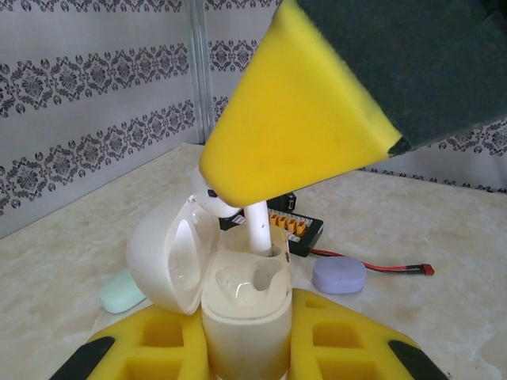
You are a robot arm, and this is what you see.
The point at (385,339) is 0.217 m above the work surface.
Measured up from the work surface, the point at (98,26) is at 0.278 m.
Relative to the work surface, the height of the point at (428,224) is 0.000 m.
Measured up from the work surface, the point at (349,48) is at 0.269 m.
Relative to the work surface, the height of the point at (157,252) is 0.233 m.
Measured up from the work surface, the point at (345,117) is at 0.258 m.
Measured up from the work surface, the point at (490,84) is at 0.263 m.
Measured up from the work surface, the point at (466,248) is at 0.000 m.
